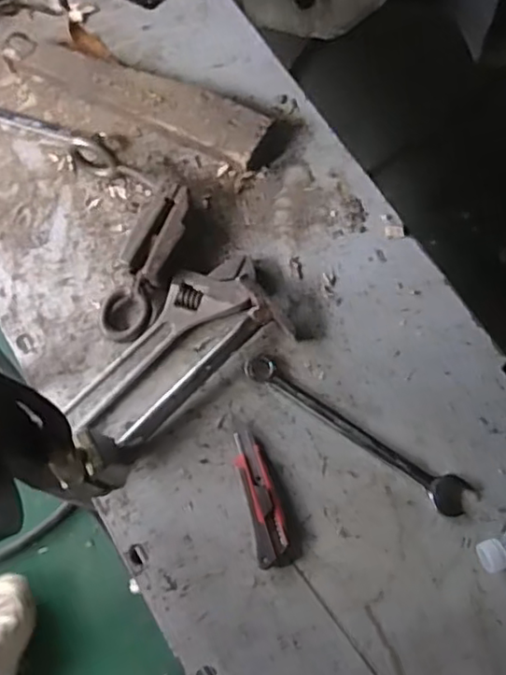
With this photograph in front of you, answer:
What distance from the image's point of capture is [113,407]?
2.449 feet

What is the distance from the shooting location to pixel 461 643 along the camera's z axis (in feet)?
2.071

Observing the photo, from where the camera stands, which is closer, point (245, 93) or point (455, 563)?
point (455, 563)

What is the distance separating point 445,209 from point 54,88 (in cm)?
91.1

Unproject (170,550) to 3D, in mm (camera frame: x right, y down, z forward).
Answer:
(-92, 240, 683)

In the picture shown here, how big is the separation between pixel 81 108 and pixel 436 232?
0.887m

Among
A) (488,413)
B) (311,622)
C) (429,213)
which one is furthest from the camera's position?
(429,213)

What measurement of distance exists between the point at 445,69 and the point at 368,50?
0.169m

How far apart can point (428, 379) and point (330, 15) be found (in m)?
0.420

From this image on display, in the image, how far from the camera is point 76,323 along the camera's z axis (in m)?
0.787

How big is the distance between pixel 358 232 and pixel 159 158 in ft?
0.943

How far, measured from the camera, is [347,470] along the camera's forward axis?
0.706 m

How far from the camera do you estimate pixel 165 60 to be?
949mm

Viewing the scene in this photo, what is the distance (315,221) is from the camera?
82.7cm

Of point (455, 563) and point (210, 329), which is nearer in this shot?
point (455, 563)

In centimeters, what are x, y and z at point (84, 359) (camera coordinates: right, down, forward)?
(-20.4, 3.1, 77.0)

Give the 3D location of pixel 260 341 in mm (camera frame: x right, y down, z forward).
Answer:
(10, 8, 764)

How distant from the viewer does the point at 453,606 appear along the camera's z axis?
646 millimetres

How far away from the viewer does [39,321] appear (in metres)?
0.793

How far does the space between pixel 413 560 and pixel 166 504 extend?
0.931 feet

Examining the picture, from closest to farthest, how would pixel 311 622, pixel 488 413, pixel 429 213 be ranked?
pixel 311 622 → pixel 488 413 → pixel 429 213

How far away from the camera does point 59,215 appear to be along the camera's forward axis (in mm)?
846

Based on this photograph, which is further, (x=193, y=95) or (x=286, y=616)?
(x=193, y=95)
